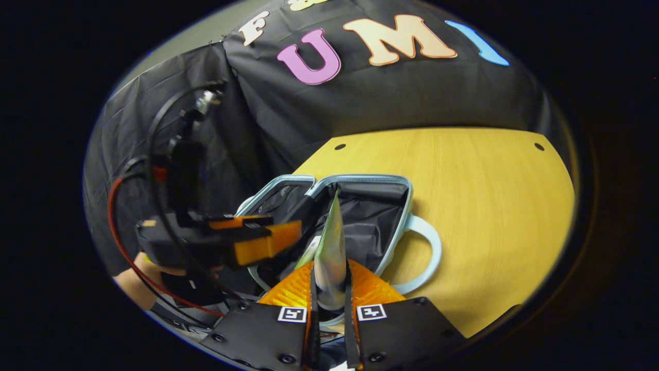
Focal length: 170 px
How far does the camera sit from point (222, 124)? In meters, please. 0.618
Depth-wise, which is further back, point (456, 189) or point (361, 95)? point (361, 95)
Distance from camera: which is greater, point (301, 66) or point (376, 184)? point (301, 66)
How far from the camera would you say point (242, 190) is? In meters, please. 0.929
